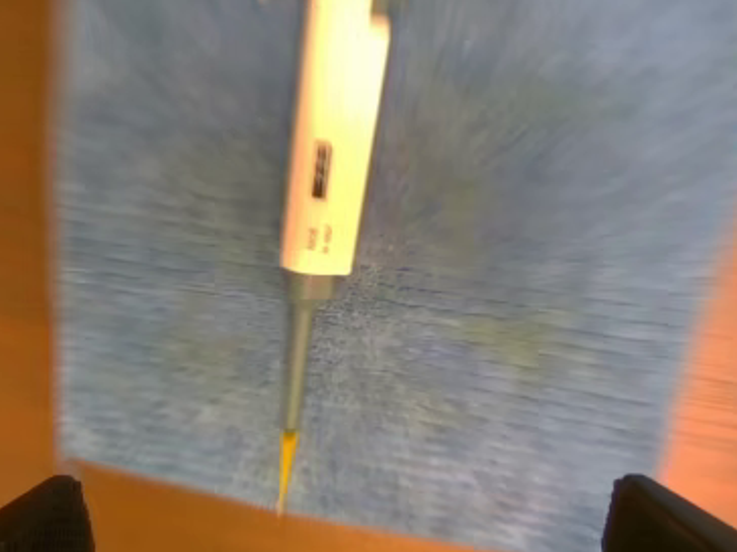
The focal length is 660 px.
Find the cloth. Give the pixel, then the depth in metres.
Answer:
[567,215], 0.280 metres

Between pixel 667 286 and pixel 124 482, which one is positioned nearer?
pixel 667 286

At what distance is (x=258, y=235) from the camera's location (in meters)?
0.29

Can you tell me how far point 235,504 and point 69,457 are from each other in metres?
0.09

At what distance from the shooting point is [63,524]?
3.55 inches

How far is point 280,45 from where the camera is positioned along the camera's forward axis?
272 mm

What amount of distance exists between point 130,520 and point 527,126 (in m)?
0.28

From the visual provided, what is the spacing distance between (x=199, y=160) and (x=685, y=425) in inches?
9.72

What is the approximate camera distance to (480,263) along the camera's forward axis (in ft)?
0.95

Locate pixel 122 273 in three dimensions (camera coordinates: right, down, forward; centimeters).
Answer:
(-11.7, -0.1, 30.5)

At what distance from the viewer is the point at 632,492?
3.42 inches

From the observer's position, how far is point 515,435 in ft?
1.01

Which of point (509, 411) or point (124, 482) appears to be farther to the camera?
point (124, 482)

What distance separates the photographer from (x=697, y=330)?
288 millimetres

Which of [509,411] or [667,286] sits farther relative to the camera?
[509,411]

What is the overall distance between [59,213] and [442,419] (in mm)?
204

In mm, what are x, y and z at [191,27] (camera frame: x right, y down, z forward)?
(-75, -106, 274)

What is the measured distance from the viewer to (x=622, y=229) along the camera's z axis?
0.28 meters
